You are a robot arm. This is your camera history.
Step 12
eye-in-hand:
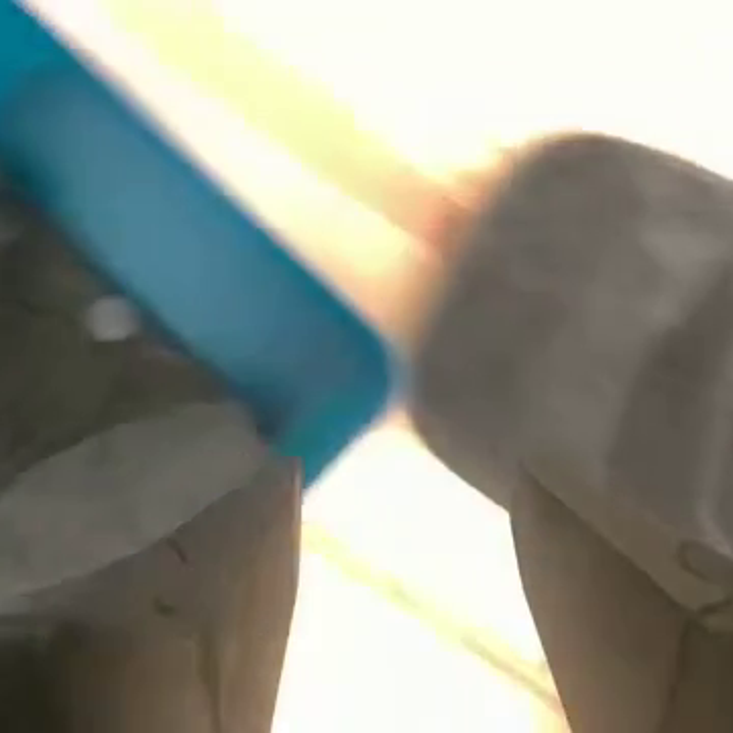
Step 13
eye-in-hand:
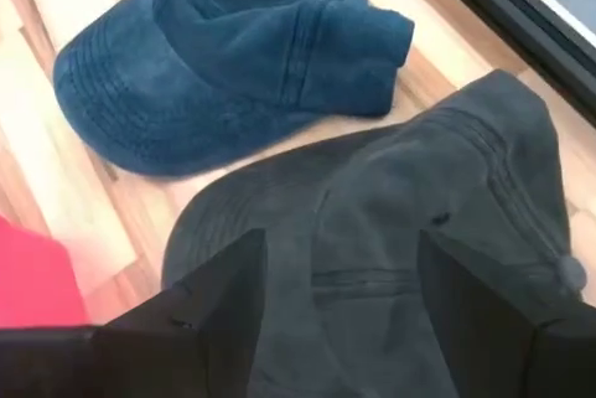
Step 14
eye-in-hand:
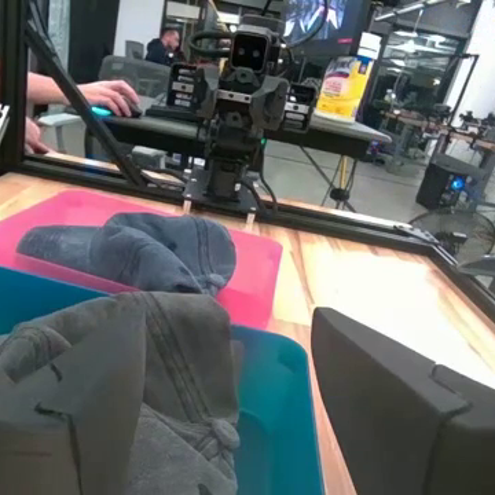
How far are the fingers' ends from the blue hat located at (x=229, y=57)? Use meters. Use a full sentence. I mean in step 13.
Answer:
Measured at the fingertips, my distance to the blue hat located at (x=229, y=57) is 0.133 m.
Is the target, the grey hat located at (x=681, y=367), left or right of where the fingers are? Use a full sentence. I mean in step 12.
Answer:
Compared with the jaws, the grey hat located at (x=681, y=367) is off to the right.
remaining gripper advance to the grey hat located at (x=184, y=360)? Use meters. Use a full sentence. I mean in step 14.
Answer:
The along-axis distance from the fingertips to the grey hat located at (x=184, y=360) works out to 0.109 m.
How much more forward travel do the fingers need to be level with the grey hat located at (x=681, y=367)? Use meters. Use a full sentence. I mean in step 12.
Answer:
The grey hat located at (x=681, y=367) lies ahead of the gripper tips, along the gripper axis, by 0.135 m.
